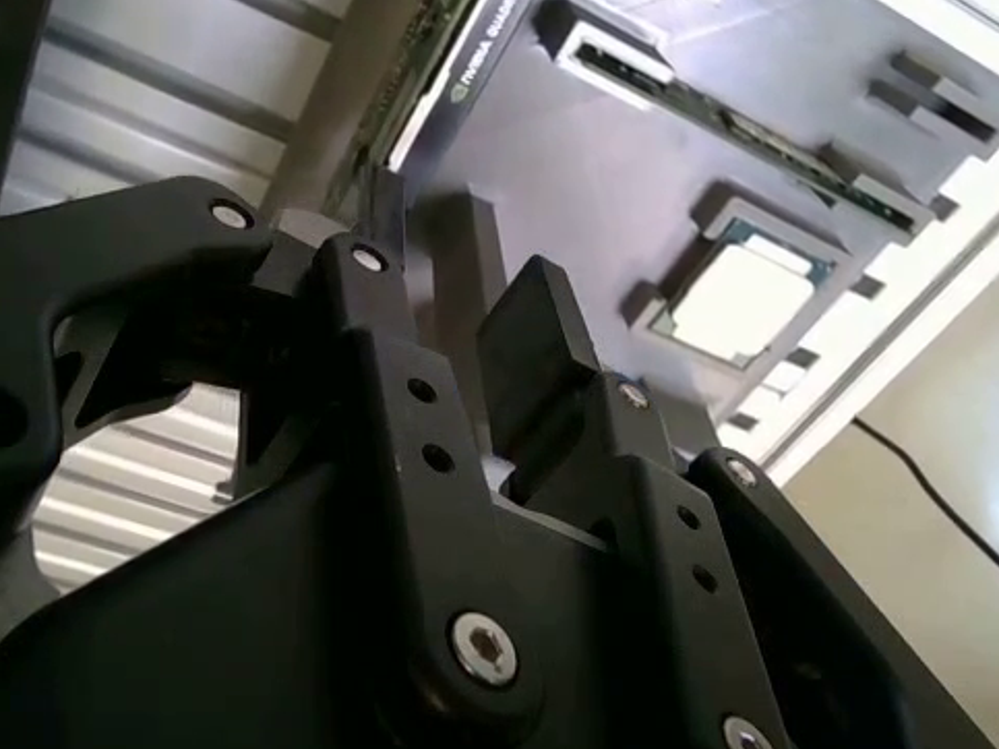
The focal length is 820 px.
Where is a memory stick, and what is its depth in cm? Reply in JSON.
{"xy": [619, 63], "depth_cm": 24.6}
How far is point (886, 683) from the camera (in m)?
0.084
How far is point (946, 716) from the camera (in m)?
0.083
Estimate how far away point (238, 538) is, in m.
0.070
